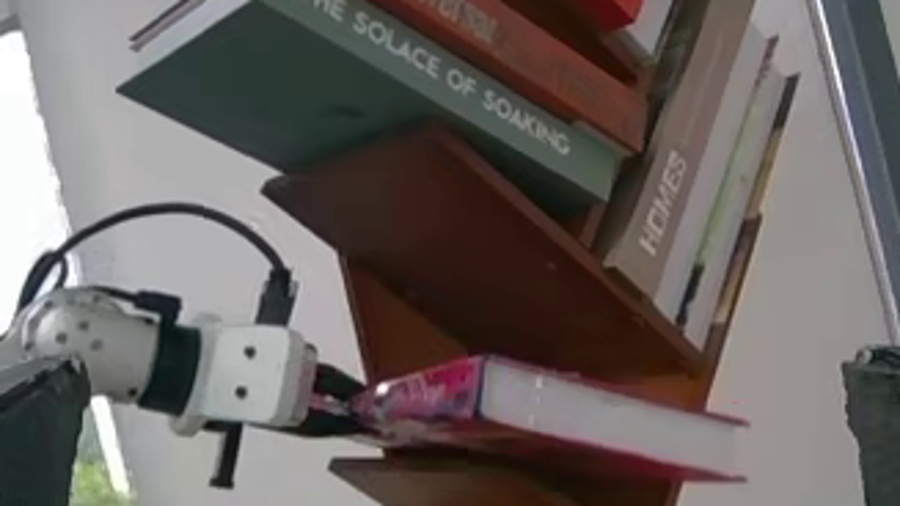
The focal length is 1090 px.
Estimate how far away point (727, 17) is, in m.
0.604
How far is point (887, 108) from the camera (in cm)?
83.1
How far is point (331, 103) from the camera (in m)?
0.492
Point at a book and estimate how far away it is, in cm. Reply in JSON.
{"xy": [499, 408], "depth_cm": 47.1}
